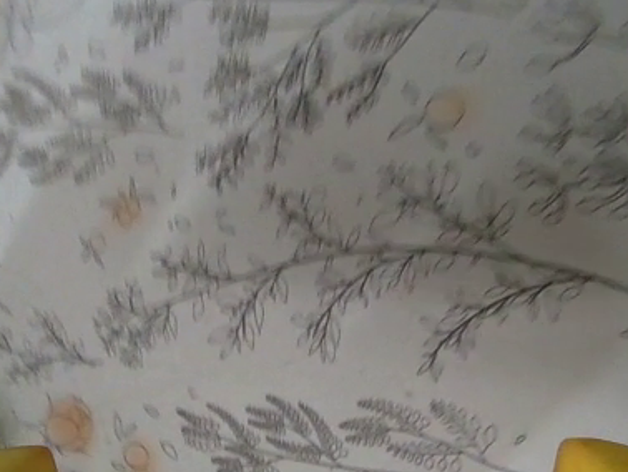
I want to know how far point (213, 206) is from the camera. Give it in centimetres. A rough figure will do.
18 centimetres
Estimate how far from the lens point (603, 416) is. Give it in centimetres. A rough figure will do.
14 centimetres
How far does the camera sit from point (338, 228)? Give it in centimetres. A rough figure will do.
17 centimetres
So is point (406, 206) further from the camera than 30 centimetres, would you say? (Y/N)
N
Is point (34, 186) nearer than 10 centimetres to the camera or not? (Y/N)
N
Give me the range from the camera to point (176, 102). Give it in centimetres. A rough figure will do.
18 centimetres
